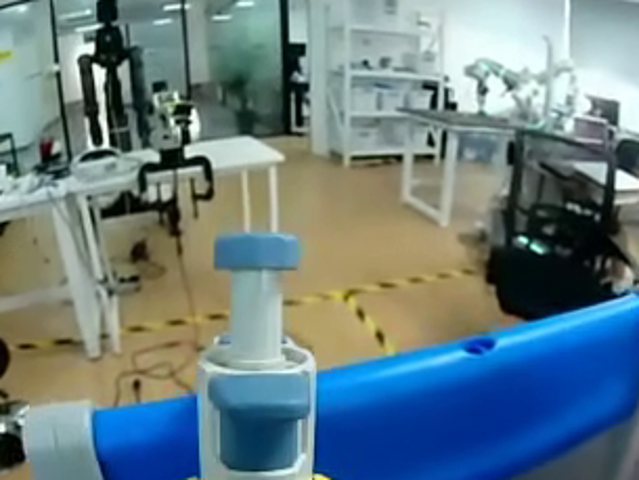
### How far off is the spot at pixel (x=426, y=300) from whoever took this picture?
about 218.4cm

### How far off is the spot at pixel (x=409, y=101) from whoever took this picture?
about 461.4cm

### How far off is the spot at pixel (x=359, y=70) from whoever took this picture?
about 427.0cm

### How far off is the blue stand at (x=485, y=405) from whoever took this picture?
about 14.6cm

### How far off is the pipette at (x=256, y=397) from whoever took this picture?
about 7.8cm

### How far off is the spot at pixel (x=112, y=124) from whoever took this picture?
about 261.3cm

